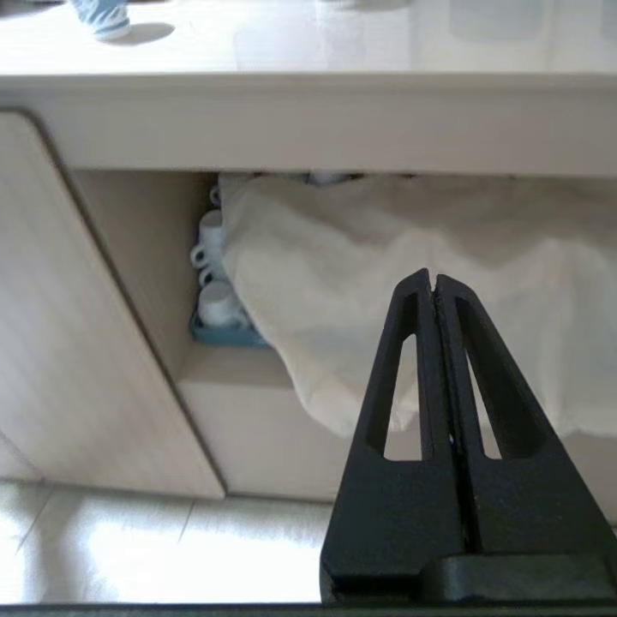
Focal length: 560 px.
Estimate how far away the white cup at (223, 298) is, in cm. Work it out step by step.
Actual size ≈ 7.4 cm
Edges: (223, 328), (224, 282)
Apparent size = √((224 - 223)² + (328 - 282)²) = 46 px
Depth = focal length × actual size / apparent size = 560 × 7.4 / 46 = 90.1 cm
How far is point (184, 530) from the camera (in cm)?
113.2
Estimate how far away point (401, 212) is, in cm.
81.7
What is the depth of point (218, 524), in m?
1.135
